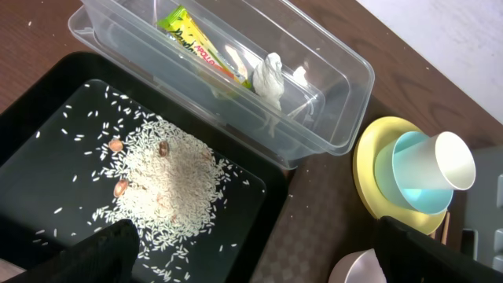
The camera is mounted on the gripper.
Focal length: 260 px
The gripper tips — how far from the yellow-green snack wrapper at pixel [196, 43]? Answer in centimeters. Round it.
29 centimeters
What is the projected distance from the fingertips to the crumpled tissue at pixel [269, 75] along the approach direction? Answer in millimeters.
259 millimeters
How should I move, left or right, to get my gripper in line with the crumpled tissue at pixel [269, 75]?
Right
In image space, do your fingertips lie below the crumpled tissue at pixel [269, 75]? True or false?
True
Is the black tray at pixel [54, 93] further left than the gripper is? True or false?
True
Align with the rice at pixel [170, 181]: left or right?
Left
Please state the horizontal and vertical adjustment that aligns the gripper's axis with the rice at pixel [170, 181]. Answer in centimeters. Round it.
9 centimeters to the left and 9 centimeters down
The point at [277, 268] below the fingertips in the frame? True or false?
True
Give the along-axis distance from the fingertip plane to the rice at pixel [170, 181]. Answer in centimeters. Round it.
17 centimeters
